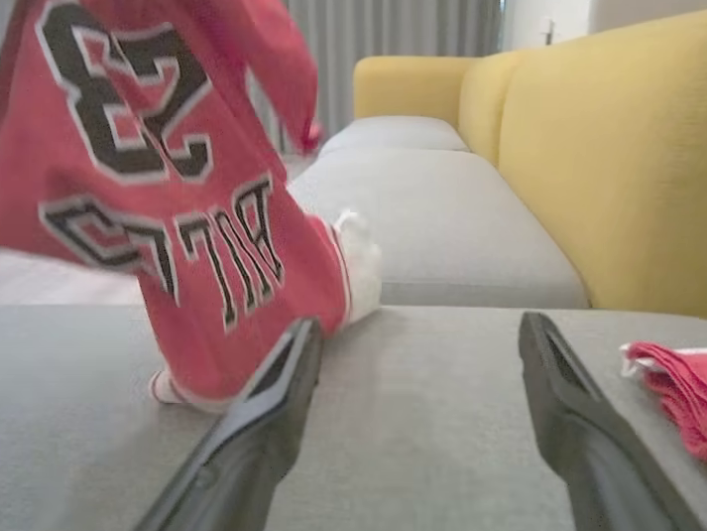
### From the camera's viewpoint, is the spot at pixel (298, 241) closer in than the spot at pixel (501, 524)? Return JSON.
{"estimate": false}

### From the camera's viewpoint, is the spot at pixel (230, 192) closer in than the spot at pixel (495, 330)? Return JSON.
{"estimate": true}

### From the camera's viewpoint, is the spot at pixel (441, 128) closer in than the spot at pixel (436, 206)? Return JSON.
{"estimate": false}

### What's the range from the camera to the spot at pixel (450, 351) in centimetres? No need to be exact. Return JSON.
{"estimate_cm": 41}

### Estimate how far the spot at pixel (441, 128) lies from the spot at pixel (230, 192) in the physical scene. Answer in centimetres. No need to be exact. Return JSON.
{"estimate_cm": 207}

